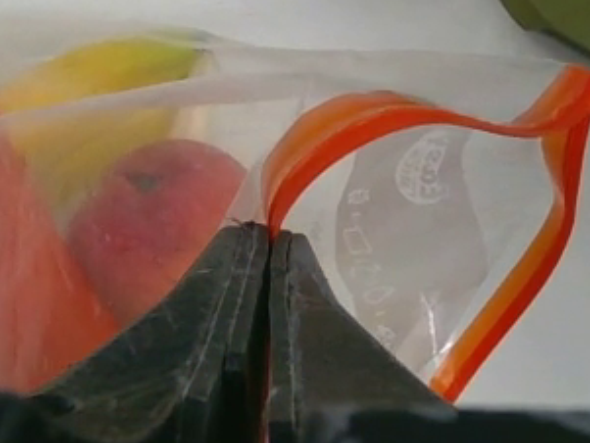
> Can you tell how far pixel (196, 389) is from the camera? [cm] Just the number.
8
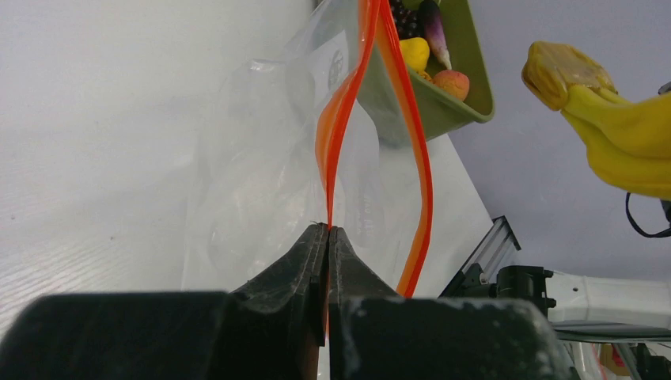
> Can you tell how far pixel (92, 74) is from the camera? [cm] Just the number.
35
